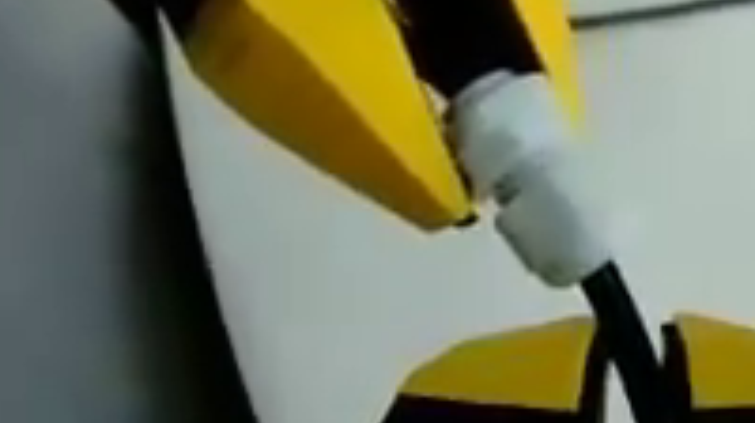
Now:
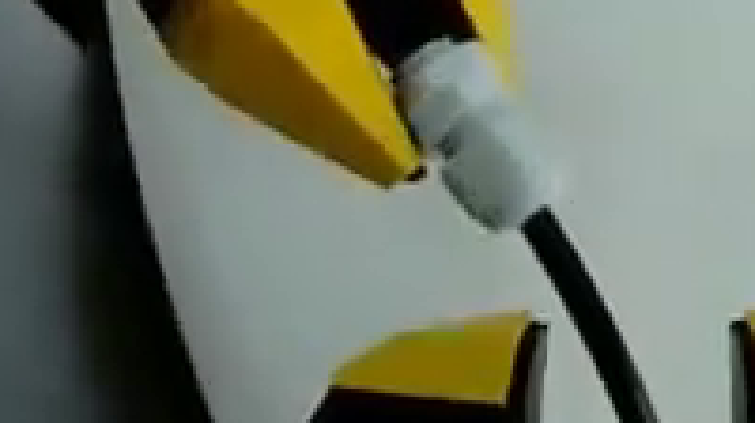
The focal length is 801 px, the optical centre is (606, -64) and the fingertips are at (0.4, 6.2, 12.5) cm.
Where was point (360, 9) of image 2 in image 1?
[411, 31]
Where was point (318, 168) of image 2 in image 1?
[361, 205]
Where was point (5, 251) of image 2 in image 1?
[51, 235]
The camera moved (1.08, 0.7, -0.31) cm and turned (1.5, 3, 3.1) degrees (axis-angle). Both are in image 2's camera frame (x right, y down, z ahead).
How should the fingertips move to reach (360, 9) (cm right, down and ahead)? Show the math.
Match in image 1: (411, 31)
Lens distortion: too large to triangulate
Estimated depth: about 13.5 cm
Right of the camera: about -4.3 cm
Down from the camera: about 1.3 cm
From the fingertips = (right, down, depth) - fingertips = (-4.3, 1.3, 13.5) - (0.4, 6.2, 12.5) = (-4.7, -4.9, 1.0) cm
Between the fingers? no
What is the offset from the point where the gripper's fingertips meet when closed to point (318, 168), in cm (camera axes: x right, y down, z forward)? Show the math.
Match in image 1: (361, 205)
Lens distortion: too large to triangulate
Estimated depth: about 31.0 cm
Right of the camera: about -12.0 cm
Down from the camera: about 9.7 cm
From the fingertips = (right, down, depth) - fingertips = (-12.0, 9.7, 31.0) - (0.4, 6.2, 12.5) = (-12.4, 3.5, 18.5) cm
Between the fingers? no
